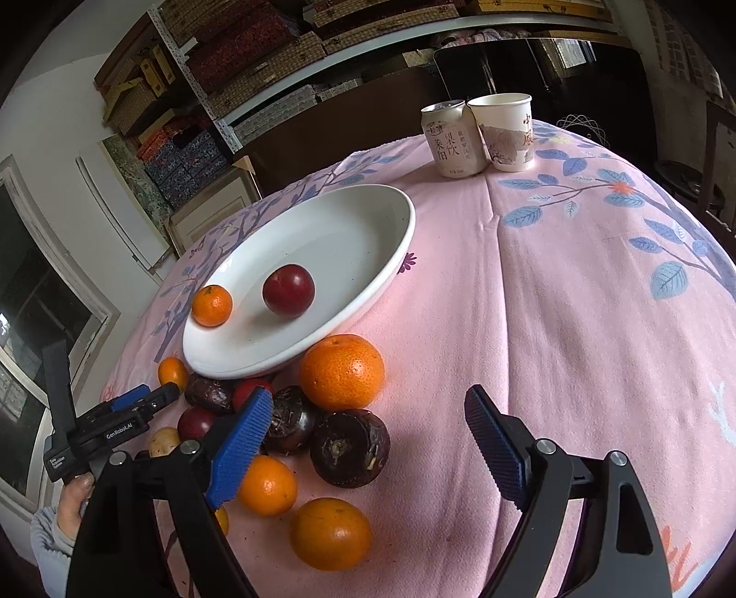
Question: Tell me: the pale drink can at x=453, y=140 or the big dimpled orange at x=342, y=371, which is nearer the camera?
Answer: The big dimpled orange is the nearer one.

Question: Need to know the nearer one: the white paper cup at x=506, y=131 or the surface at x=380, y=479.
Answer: The surface at x=380, y=479 is nearer the lens.

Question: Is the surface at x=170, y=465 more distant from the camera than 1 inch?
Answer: Yes.

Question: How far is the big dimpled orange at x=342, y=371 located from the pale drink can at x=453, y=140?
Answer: Roughly 10.7 inches.

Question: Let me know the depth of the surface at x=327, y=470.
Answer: About 4.8 inches.

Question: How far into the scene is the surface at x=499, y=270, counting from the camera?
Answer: 7.1 inches or so.

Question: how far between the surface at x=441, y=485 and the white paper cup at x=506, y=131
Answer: The distance is about 12.1 inches.

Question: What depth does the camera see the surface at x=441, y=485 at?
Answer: That's 4.4 inches.

